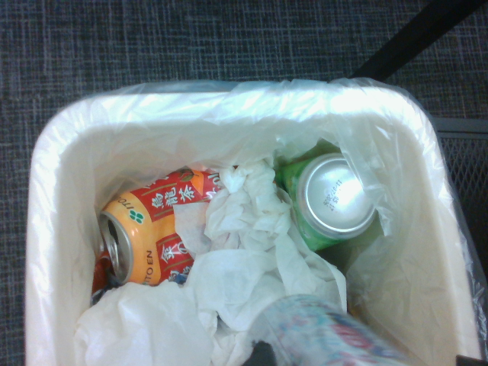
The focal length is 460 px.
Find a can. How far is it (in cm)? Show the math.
Location: (334, 211)
Opposite edges: (309, 160), (346, 239)
Size in pixels = sqrt((346 - 309)^2 + (239 - 160)^2) = 87 px
Physical size: about 6.5 cm
Distance = focal length * physical size / size in pixels = 460 * 6.5 / 87 = 34.4 cm
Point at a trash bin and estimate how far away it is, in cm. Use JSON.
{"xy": [415, 290], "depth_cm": 33.4}
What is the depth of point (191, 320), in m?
0.32
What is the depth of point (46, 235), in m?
0.24
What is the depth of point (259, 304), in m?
0.33
